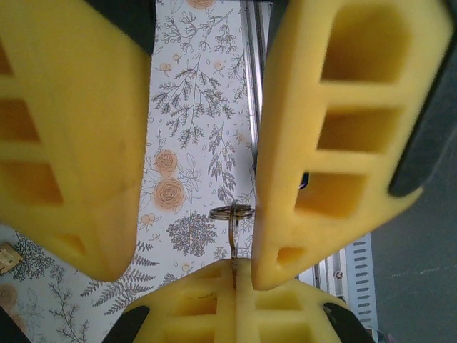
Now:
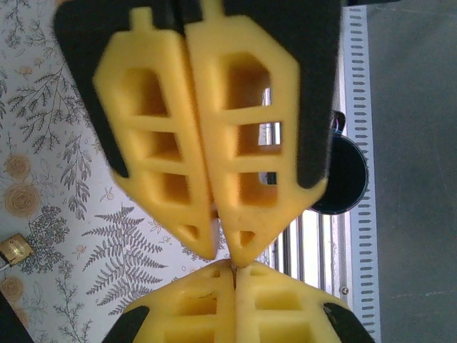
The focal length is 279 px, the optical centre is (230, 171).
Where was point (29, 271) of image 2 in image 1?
[21, 278]
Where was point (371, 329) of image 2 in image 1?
[367, 309]
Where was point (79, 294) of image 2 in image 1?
[74, 297]
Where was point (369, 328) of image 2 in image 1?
[365, 309]
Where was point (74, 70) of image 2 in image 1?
moved
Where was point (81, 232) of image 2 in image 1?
hidden
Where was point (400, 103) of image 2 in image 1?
hidden
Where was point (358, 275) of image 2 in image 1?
[352, 258]
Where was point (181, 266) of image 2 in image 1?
[172, 262]
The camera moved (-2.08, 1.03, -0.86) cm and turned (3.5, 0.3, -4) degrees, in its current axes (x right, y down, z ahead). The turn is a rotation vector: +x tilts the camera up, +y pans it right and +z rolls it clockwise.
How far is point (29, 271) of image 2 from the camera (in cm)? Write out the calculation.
In image 1: (21, 278)
Lens distortion: small
Without the rotation = (21, 278) rotated by (-3.5, -0.3, 4) degrees = (6, 283)
Disparity in x = 6 - 29 = -23 px
Pixels from centre = 6 - 230 = -224 px
Depth = (focal length * move right - pixels from centre * move ahead) / disparity = (279 * (-2.08) - (-224) * (-0.86)) / (-23) = (-580.32 - 192.64) / (-23) = -772.96 / (-23) = 33.6 cm
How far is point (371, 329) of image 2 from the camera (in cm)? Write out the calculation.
In image 1: (367, 309)
Lens distortion: small
Without the rotation = (367, 309) rotated by (-3.5, -0.3, 4) degrees = (359, 340)
Disparity in x = 359 - 371 = -12 px
Pixels from centre = 359 - 230 = 129 px
Depth = (focal length * move right - pixels from centre * move ahead) / disparity = (279 * (-2.08) - 129 * (-0.86)) / (-12) = (-580.32 - (-110.94)) / (-12) = -469.38 / (-12) = 39.1 cm
